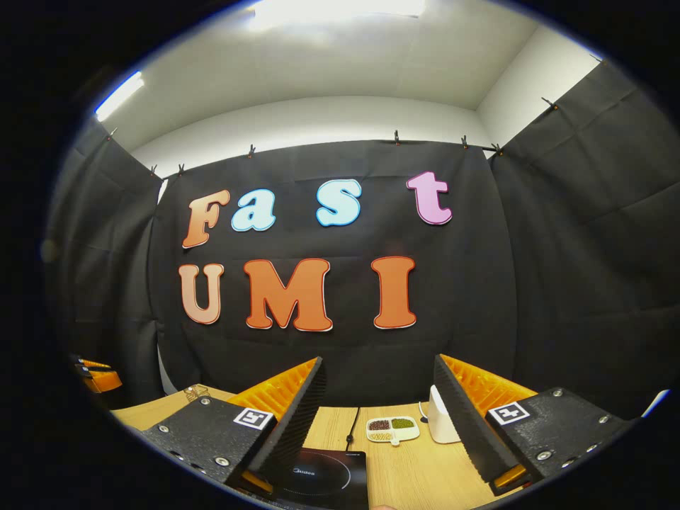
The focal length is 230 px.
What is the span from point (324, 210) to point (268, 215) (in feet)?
0.781

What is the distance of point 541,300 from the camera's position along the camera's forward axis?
24.29 inches

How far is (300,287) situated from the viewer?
82.2 centimetres

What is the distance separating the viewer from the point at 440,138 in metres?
1.594

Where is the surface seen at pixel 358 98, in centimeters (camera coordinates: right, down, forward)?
(9.9, -180.9, 177.9)

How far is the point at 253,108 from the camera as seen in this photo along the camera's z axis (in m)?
1.757

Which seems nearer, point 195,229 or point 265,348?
point 265,348

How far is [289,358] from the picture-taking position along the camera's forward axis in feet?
2.508

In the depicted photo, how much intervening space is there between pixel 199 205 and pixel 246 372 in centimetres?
90.4

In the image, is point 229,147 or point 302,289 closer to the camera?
point 302,289

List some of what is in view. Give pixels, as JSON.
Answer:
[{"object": "cooktop", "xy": [324, 478]}]

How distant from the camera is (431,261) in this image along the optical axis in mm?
810

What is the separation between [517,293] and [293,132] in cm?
205.0

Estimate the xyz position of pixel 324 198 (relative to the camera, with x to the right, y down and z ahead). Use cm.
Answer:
(-7.1, -26.5, 91.7)

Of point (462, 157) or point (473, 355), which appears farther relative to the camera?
point (462, 157)

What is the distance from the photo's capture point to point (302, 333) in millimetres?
783

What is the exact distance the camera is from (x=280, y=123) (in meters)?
1.705

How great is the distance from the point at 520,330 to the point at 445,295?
419 mm
